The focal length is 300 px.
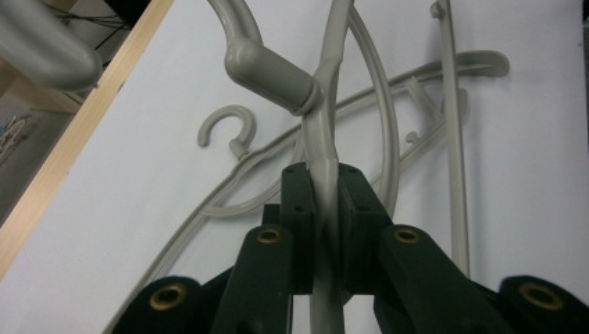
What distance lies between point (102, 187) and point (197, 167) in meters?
0.121

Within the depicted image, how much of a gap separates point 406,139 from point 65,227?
0.359 metres

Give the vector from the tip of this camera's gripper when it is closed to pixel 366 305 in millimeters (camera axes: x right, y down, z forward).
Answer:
(40, 90, 95)

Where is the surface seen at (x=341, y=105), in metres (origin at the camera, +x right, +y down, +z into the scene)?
(0.044, -0.056, 0.278)

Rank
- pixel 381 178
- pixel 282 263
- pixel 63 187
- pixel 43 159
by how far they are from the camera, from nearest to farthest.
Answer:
pixel 282 263
pixel 381 178
pixel 63 187
pixel 43 159

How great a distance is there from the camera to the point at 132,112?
1.230ft

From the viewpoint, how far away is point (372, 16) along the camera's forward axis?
32.4cm

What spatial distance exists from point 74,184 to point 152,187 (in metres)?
0.115

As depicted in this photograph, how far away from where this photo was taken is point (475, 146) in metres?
0.232

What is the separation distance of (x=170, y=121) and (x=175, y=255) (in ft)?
0.515

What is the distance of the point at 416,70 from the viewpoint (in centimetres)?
26.7

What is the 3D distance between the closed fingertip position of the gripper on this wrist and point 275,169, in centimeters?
16.7

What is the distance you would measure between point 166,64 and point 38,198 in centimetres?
23.6

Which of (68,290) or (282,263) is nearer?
(282,263)

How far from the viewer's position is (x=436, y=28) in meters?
0.291

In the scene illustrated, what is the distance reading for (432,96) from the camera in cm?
25.8

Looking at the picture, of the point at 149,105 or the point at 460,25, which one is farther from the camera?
the point at 149,105

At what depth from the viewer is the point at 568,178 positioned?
0.667ft

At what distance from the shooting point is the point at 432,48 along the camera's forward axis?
28.3cm

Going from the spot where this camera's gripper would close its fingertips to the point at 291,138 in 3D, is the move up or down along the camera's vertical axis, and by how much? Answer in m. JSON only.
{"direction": "up", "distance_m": 0.032}

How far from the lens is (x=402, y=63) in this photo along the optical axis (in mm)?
286

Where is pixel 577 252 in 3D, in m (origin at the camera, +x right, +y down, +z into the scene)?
(0.176, 0.054, 0.186)

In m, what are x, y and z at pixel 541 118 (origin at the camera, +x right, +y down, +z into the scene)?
(0.188, -0.036, 0.225)

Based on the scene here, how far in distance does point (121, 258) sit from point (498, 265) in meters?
0.311

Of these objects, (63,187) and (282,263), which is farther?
(63,187)

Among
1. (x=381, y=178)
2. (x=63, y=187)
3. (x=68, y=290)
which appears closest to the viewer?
(x=381, y=178)

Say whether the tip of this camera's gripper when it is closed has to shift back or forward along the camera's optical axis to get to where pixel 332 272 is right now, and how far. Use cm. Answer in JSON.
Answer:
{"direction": "back", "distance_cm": 2.9}
